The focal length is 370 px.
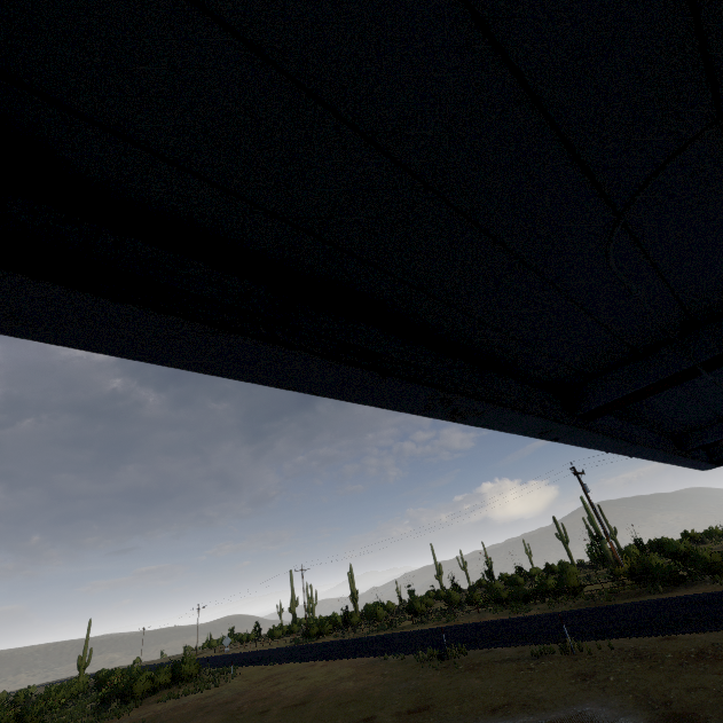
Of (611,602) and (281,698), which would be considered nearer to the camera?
(281,698)

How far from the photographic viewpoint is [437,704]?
37.9ft

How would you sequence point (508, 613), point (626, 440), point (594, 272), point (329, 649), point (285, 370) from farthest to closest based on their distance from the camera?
point (329, 649)
point (508, 613)
point (626, 440)
point (594, 272)
point (285, 370)

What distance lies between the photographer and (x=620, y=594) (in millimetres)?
22447

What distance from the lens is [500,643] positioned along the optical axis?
17.0m

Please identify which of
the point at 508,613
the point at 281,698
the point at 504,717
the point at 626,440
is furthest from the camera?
the point at 508,613

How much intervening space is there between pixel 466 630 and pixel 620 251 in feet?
93.0

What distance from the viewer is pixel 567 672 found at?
11362mm

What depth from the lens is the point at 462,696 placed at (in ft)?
38.1

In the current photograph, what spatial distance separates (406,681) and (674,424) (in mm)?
16451

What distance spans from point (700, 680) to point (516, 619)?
17084 millimetres

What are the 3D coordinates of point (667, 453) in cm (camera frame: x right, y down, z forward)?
(349, 105, 417)

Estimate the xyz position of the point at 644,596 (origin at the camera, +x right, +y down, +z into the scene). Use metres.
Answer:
(16.16, 13.47, 20.90)

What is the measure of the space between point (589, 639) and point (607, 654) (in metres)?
2.36

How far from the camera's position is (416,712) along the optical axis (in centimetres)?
1133

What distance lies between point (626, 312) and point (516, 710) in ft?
40.5

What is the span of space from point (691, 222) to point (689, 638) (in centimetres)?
1632

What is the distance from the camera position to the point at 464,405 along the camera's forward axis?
184 centimetres

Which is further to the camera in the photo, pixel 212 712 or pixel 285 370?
pixel 212 712

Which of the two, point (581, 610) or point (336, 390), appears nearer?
point (336, 390)

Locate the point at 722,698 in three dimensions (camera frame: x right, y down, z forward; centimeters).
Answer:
(753, 705, 763)

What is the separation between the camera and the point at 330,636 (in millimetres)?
43394

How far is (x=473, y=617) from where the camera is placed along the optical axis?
94.6ft
